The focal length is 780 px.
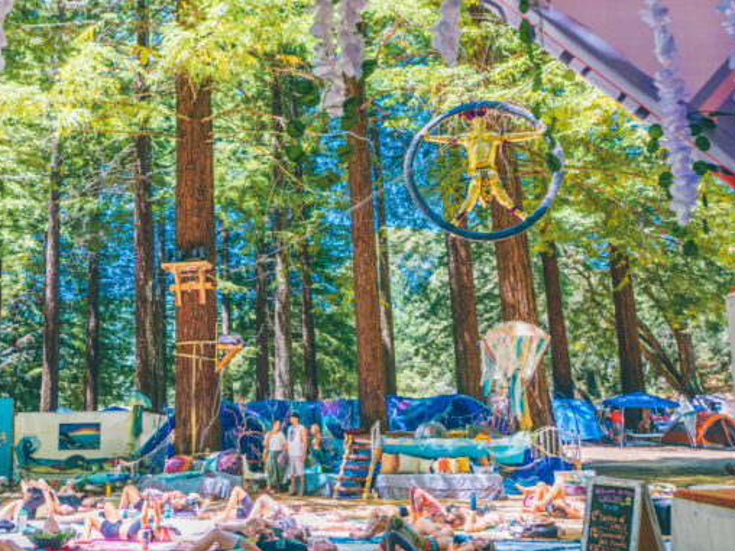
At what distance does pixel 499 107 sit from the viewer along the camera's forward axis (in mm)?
6102

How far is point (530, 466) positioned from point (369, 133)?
8.11 m

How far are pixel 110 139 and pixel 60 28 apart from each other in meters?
4.65

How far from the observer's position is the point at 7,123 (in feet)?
49.8

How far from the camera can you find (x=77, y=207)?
21.3 meters

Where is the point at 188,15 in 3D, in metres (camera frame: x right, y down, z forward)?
(-2.93, -4.28, 12.28)

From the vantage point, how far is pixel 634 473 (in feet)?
49.9

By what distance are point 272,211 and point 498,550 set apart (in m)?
12.8

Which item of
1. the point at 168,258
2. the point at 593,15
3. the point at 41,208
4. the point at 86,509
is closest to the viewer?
the point at 593,15

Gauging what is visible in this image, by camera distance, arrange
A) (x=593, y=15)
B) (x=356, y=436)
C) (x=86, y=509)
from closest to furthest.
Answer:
(x=593, y=15)
(x=86, y=509)
(x=356, y=436)

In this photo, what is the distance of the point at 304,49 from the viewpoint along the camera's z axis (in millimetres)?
13853

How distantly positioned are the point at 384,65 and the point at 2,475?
33.5 feet

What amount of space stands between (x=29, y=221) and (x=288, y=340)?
982 centimetres

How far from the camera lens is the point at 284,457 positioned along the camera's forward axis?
43.0 feet

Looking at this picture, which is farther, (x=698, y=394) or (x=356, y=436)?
(x=698, y=394)

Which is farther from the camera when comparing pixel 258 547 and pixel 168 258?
pixel 168 258

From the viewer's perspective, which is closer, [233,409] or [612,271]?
[233,409]

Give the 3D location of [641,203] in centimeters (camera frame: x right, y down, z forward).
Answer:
(465, -129, 1424)

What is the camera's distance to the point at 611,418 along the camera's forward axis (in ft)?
78.7

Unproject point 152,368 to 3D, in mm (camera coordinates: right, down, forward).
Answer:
(-4932, 2118, 17632)

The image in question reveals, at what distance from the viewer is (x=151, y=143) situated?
64.0 feet

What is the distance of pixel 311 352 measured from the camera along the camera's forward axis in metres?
21.4

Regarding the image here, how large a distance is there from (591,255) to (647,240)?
6.95m
